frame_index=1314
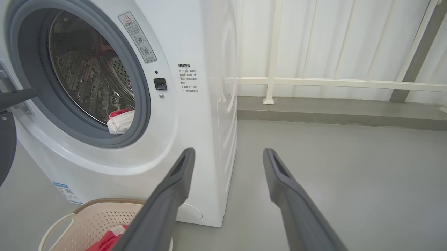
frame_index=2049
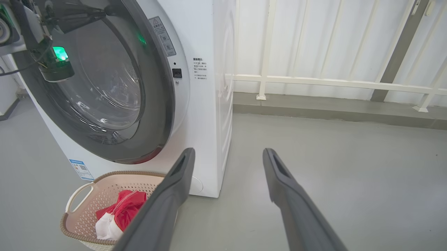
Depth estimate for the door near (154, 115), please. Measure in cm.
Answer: 38.8
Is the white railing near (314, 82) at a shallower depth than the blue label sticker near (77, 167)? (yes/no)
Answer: No.
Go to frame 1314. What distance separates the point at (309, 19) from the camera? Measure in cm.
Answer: 98.8
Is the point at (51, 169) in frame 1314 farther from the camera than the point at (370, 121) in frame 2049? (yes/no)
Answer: No.
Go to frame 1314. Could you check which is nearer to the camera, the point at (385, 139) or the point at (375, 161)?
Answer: point at (375, 161)
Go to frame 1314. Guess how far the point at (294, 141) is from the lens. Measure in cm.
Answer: 93.9
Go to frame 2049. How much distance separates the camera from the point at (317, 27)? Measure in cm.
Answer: 110.3
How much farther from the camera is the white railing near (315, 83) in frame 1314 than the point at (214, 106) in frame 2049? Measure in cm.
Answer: 67.6
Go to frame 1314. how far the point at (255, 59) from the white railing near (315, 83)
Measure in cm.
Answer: 41.7
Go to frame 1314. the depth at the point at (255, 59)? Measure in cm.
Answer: 112.7
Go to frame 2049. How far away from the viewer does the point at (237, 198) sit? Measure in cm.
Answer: 63.7
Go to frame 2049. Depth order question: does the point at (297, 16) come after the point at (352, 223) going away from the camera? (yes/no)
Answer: Yes.
